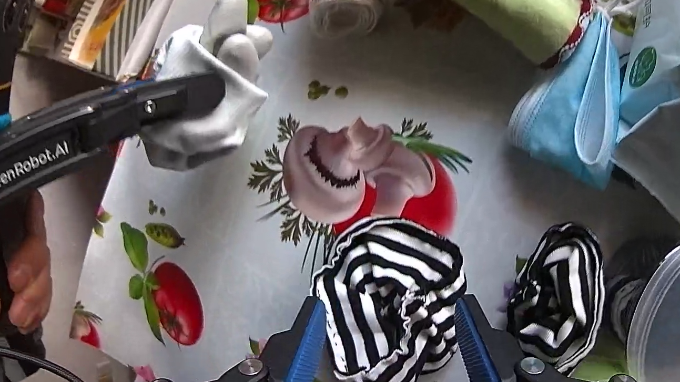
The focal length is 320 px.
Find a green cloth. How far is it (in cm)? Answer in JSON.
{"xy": [539, 8], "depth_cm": 10.9}
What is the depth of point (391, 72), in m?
0.162
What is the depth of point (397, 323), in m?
0.137
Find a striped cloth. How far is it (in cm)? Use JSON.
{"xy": [389, 286], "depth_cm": 14.7}
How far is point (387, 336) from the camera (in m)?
0.136
